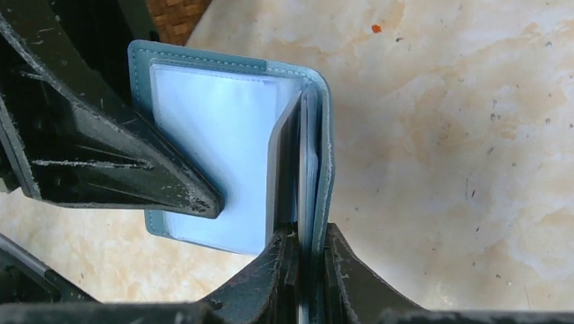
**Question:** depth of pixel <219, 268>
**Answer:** Close to 29.6 cm.

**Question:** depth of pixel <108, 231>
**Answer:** Close to 39.3 cm.

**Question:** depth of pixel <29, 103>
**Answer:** Close to 16.2 cm.

